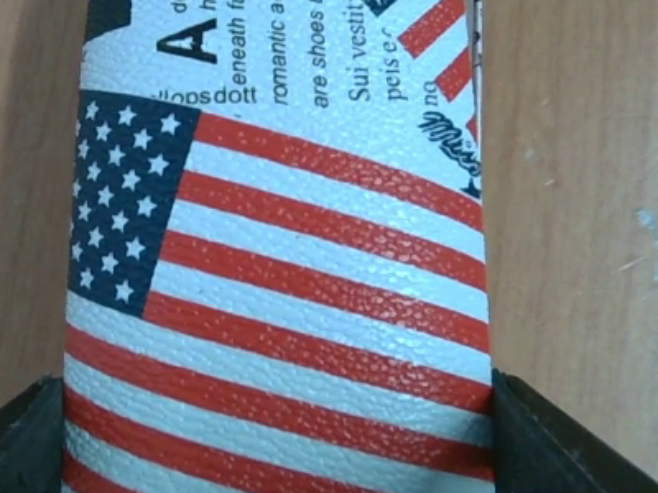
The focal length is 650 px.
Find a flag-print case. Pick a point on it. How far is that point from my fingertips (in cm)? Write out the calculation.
Where the fingertips would meet: at (275, 419), depth ≈ 9.5 cm
Flag-print case: at (277, 375), depth ≈ 7.8 cm
Forward = object depth - fingertip depth = 7.8 - 9.5 = -1.7 cm
Right of the fingertips ≈ 0.0 cm
Down from the fingertips ≈ -1.2 cm
Distance = sqrt(forward^2 + right^2 + down^2) = sqrt((-1.7)^2 + 0.0^2 + (-1.2)^2) = 2.1 cm
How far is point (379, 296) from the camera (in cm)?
8.0
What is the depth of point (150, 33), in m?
0.087
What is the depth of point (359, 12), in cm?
8.8
